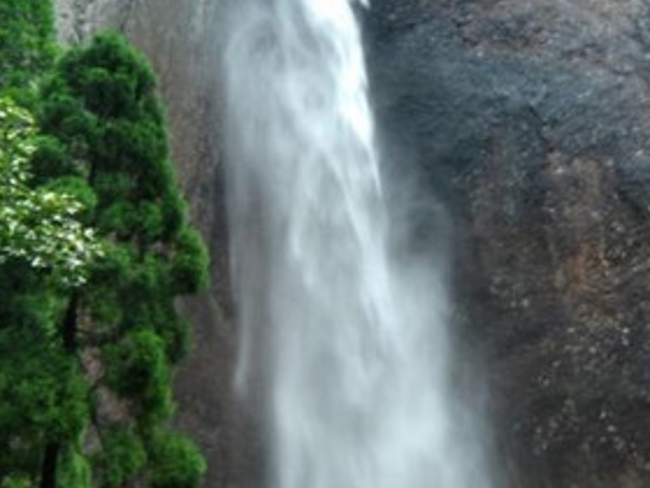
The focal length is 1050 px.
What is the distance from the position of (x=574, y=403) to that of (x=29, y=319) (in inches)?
689

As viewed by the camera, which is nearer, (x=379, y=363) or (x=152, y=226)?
(x=152, y=226)

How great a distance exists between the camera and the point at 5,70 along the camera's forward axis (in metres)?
18.9

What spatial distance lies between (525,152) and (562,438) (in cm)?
810

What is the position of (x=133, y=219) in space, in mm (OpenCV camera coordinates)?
(-2635, -344, 14591)

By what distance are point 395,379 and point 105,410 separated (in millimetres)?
8052

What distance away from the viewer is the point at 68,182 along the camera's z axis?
13916 millimetres

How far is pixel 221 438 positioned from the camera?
94.1 feet

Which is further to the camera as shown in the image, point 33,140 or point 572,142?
point 572,142

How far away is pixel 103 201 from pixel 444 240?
17.5m

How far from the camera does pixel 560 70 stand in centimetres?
3012

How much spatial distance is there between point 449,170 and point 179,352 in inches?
696

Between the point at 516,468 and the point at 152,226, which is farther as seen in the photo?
the point at 516,468

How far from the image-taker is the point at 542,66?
99.7 ft

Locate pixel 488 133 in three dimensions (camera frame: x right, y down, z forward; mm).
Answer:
(4819, -3250, 30692)

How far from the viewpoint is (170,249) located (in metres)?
15.3

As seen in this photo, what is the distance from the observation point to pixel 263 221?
32080 millimetres

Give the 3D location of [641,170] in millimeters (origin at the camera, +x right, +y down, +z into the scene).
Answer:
(8620, -1992, 28290)

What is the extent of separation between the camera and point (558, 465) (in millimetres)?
27372

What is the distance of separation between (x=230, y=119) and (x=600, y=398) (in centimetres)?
1428

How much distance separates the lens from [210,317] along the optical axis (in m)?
30.3
